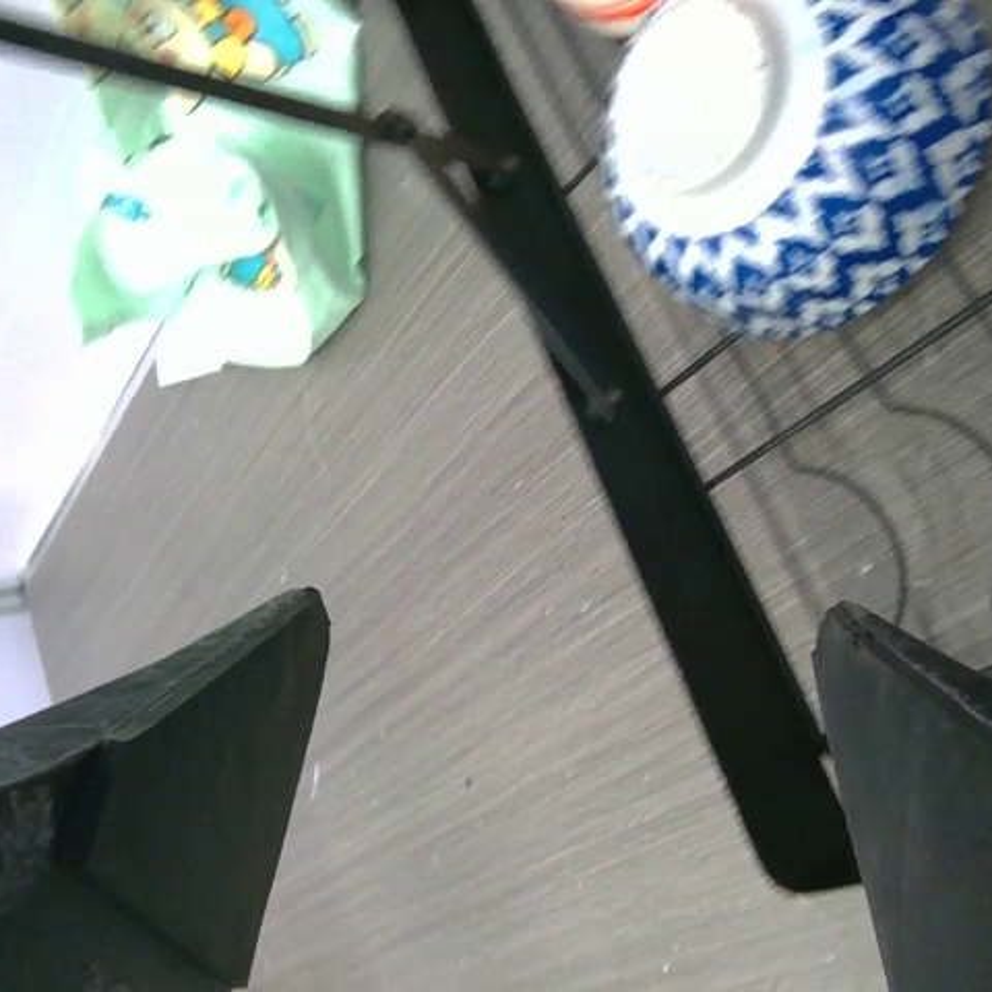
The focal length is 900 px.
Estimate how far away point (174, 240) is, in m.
0.52
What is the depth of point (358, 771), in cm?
49.9
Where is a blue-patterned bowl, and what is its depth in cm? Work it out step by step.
Pixel: (798, 112)
Endpoints: (606, 169), (978, 169)
Size in the image = 978 - 606 = 372 px
Actual size ≈ 10.1 cm
Distance = focal length · actual size / size in the image = 900 · 10.1 / 372 = 24.4 cm
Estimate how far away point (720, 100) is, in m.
0.23
